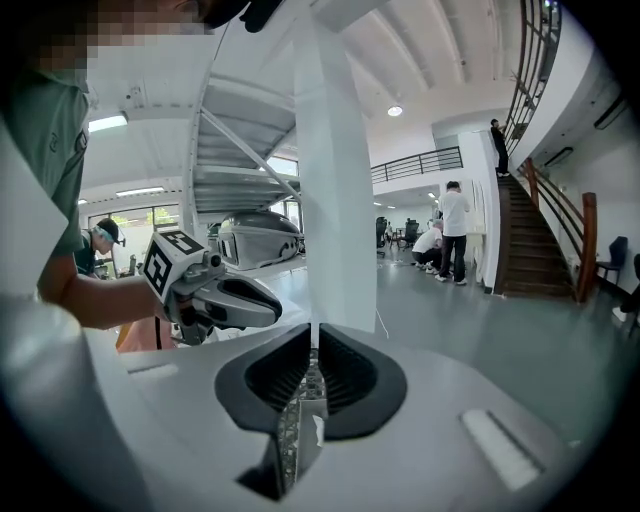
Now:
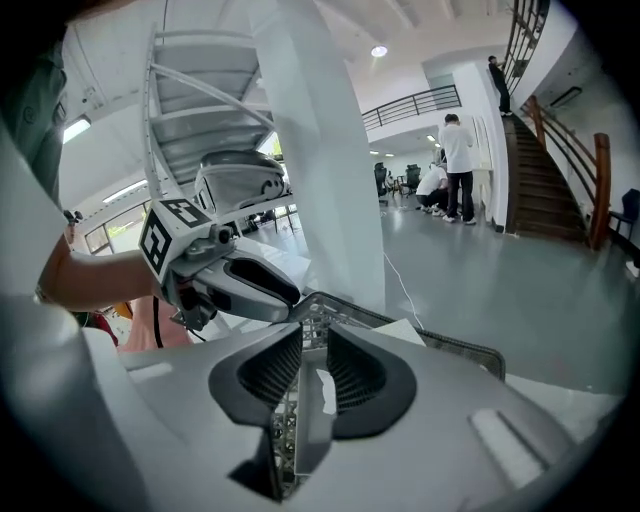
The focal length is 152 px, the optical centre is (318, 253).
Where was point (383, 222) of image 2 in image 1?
[379, 274]
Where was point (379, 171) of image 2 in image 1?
[380, 224]
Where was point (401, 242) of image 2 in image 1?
[393, 296]
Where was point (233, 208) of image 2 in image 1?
[255, 266]
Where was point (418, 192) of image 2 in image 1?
[414, 249]
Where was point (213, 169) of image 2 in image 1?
[242, 229]
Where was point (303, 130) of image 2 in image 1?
[326, 216]
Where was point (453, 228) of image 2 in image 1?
[444, 287]
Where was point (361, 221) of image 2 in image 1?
[361, 295]
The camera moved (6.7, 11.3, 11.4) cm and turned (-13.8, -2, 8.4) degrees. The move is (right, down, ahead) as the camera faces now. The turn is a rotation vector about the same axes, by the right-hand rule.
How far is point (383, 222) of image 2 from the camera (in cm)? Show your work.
Match in image 1: (379, 274)
Lens distortion: small
Without the rotation = (379, 274) rotated by (13.8, 2, -8.4) degrees = (385, 228)
Parallax in y = 228 - 222 = 6 px, too small to triangulate
Depth ≈ 220.6 cm
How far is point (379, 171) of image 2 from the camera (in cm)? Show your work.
Match in image 1: (380, 224)
Lens distortion: too large to triangulate
Depth ≈ 317.7 cm
